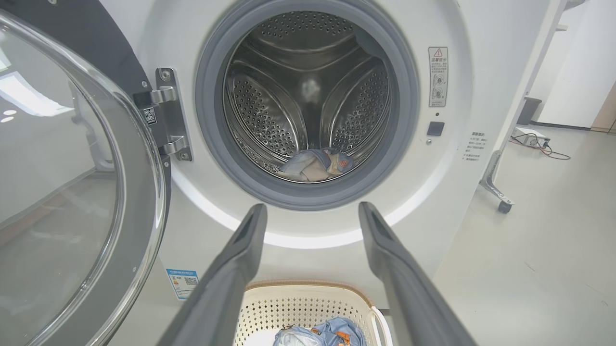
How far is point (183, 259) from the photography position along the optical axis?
1.427ft

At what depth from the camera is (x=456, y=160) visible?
0.34 m

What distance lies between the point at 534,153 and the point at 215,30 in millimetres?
1973

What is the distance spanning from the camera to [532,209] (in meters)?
0.93

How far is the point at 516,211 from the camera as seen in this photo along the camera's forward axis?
0.92 meters

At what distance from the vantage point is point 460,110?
1.052 feet

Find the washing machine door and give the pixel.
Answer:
(72,192)

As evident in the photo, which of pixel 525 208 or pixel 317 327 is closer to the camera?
pixel 317 327

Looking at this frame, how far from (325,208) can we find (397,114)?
18.8cm

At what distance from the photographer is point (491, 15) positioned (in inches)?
10.23

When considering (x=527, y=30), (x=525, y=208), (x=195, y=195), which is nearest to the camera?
(x=527, y=30)

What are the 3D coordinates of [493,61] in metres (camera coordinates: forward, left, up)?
(0.282, -0.229, 0.130)

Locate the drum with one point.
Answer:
[270,111]

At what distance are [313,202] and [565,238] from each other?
102.3 centimetres

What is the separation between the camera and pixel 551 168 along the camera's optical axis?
4.191 ft

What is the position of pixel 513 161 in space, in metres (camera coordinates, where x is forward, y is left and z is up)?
(1.318, -1.186, 0.025)

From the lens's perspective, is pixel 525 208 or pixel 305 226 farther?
pixel 525 208

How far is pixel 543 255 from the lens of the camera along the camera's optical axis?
720 mm

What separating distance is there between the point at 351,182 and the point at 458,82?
20.3 centimetres
